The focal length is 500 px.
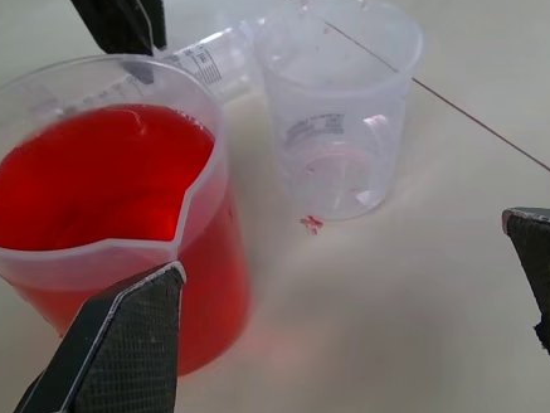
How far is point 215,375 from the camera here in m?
0.206

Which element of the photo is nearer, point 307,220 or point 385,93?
point 385,93

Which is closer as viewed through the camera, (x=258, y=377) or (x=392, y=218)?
(x=258, y=377)

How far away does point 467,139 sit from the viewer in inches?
11.41

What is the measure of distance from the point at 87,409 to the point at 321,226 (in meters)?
0.201

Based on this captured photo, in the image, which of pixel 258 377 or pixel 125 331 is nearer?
pixel 125 331

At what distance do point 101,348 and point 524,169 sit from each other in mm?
264

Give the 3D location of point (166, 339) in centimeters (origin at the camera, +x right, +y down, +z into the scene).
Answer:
(-2.0, 2.4, 9.1)

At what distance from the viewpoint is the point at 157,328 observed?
0.088 m

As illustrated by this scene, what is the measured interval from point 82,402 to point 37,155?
14.8 cm

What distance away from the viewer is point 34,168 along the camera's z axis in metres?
0.188

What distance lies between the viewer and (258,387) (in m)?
0.201

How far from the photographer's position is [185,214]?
14.1 centimetres

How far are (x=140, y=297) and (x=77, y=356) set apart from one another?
1.8cm

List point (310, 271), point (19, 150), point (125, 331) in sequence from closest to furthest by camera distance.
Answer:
point (125, 331), point (19, 150), point (310, 271)

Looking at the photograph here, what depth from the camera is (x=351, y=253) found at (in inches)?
9.62

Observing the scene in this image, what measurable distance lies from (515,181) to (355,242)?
98mm

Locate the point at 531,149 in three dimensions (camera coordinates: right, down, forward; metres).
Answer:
(0.149, -0.033, 0.282)

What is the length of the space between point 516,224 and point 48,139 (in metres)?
0.165

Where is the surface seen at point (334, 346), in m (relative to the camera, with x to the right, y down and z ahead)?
(0.026, 0.061, 0.210)

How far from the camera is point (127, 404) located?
0.071m

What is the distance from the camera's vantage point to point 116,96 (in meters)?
0.197

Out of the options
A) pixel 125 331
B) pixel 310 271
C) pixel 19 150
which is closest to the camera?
pixel 125 331
